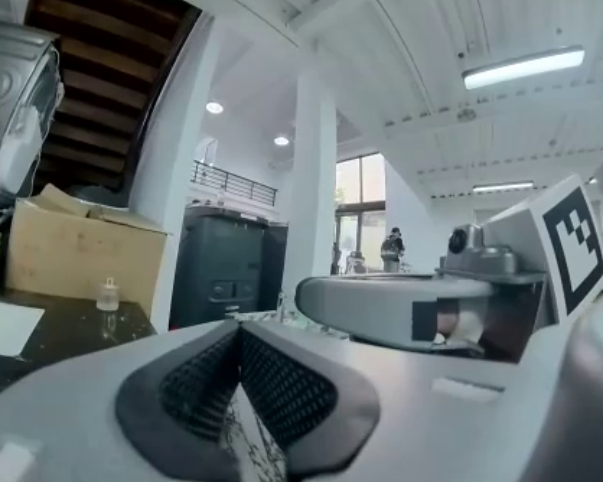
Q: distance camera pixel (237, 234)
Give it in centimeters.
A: About 131.3 cm
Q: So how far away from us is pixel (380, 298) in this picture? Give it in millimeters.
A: About 114 mm
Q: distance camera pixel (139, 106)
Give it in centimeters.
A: About 131.6 cm
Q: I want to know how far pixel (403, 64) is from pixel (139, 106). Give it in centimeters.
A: About 254.0 cm
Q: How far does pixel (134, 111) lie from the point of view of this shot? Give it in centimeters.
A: About 138.8 cm
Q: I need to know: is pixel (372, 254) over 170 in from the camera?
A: Yes
